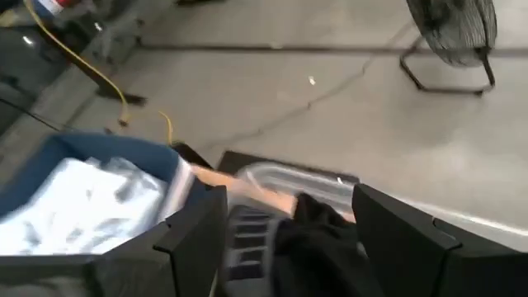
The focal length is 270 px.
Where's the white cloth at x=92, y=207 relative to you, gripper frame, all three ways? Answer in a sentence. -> To land the fingertips on the white cloth, translate the gripper 211 millimeters left, 112 millimeters down and 162 millimeters forward.
